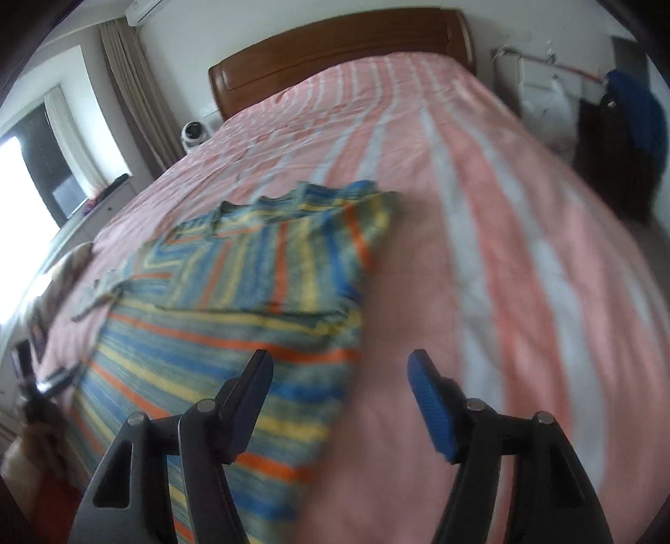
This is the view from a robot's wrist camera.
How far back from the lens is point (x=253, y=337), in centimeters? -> 18.9 cm
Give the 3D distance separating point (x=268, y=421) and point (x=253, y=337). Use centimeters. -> 6.9 cm
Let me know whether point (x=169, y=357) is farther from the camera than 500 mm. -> no
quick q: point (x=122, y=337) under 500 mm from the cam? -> yes
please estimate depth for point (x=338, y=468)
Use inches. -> 4.8 in
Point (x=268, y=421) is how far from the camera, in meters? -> 0.142 m
